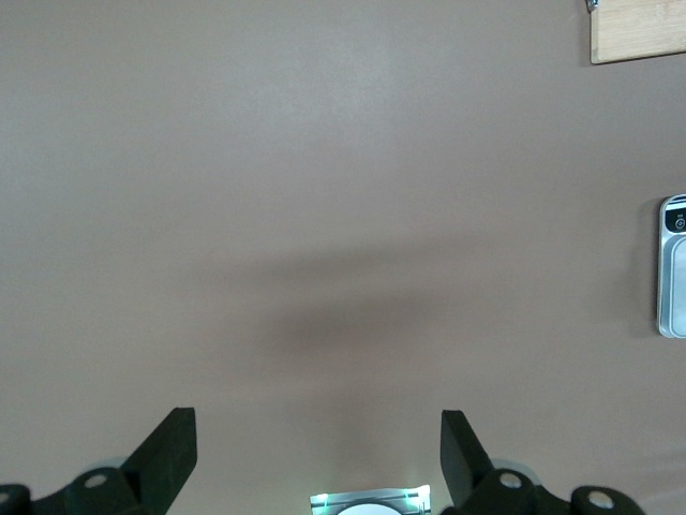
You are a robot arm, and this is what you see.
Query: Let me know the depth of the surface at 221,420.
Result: 25.0 inches
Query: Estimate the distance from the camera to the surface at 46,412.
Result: 24.8 inches
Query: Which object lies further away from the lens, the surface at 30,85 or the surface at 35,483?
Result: The surface at 35,483
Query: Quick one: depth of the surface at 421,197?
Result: 21.7 inches
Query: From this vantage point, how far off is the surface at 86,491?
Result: 3.9 inches
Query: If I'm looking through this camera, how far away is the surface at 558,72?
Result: 20.2 inches
